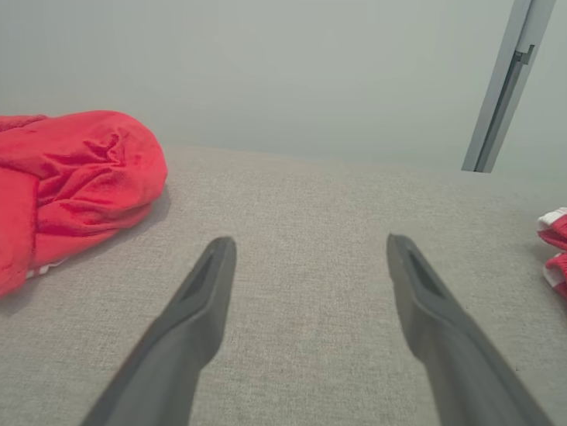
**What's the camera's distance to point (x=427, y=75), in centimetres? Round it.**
Approximately 69 cm.

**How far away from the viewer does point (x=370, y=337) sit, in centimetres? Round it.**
It's about 23 cm away.

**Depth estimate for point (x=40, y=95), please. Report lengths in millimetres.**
Approximately 757 mm.

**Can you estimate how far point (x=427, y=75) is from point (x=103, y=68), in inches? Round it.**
I'd say 23 in.

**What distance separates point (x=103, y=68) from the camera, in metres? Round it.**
That's 0.72 m.

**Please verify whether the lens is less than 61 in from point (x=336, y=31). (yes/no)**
Yes

